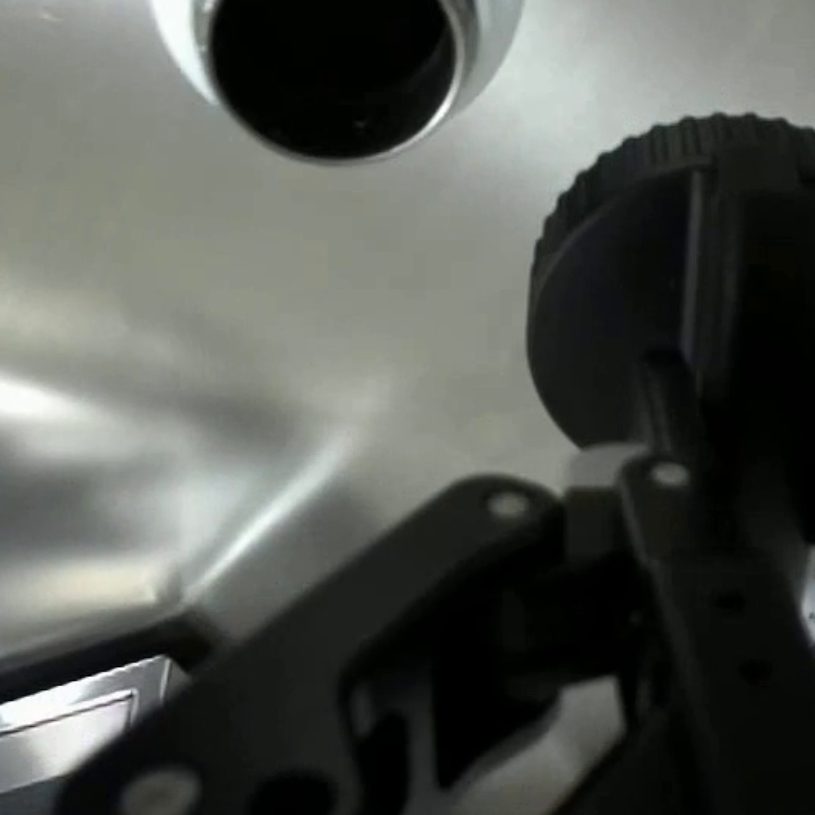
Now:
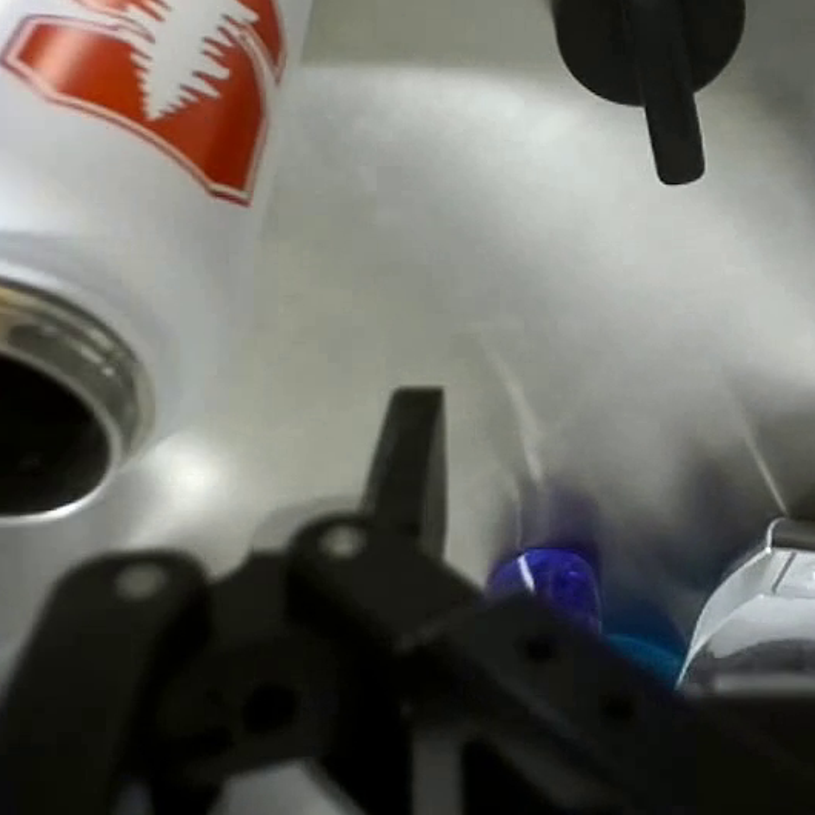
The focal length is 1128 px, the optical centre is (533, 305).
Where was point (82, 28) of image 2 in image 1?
out of view
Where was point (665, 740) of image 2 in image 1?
on the gripper
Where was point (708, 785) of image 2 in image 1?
on the gripper
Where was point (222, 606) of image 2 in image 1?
on the gripper
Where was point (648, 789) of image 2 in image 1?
on the gripper
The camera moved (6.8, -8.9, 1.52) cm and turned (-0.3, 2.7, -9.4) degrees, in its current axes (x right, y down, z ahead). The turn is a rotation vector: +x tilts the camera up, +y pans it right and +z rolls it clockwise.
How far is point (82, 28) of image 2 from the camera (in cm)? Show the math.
Match in image 1: out of view, so can't triangulate
Depth by eye ≈ 25.7 cm
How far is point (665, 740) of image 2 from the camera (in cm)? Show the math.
Match in image 1: it moves with the camera, so can't triangulate
Depth by eye ≈ 8.0 cm
